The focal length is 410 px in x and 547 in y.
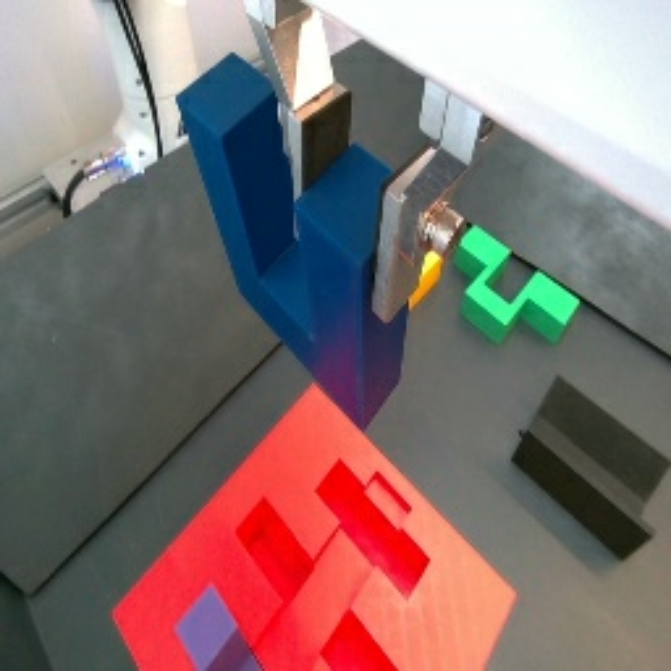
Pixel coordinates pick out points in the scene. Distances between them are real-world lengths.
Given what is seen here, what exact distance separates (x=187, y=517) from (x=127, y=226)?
23.2 cm

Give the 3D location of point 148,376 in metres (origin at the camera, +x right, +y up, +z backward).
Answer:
(-0.189, -0.030, -0.430)

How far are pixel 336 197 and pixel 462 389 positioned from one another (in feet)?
1.291

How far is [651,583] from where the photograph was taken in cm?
38.4

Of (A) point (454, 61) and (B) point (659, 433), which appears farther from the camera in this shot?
(B) point (659, 433)

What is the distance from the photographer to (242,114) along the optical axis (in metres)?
0.165

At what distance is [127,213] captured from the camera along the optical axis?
0.420m

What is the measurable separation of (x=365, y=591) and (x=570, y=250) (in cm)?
45.9

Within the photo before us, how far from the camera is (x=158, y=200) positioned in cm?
43.8

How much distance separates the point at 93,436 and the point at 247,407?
0.159 metres

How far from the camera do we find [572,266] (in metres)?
0.565

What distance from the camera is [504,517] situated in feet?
1.361

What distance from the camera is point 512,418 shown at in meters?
0.473

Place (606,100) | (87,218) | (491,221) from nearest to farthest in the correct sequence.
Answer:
1. (606,100)
2. (87,218)
3. (491,221)

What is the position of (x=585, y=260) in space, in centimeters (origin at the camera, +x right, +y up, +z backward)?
(35.4, 8.0, -55.7)

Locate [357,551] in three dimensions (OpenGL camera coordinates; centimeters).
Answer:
(2.6, -13.9, -35.5)

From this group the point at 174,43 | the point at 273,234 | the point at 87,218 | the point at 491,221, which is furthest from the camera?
the point at 491,221

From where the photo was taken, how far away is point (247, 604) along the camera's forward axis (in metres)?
0.325

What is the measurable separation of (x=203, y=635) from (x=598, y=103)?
29.2cm

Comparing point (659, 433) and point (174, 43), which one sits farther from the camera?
point (174, 43)

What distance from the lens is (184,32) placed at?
0.539m

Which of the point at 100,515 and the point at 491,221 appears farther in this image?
the point at 491,221

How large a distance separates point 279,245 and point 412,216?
0.113 metres
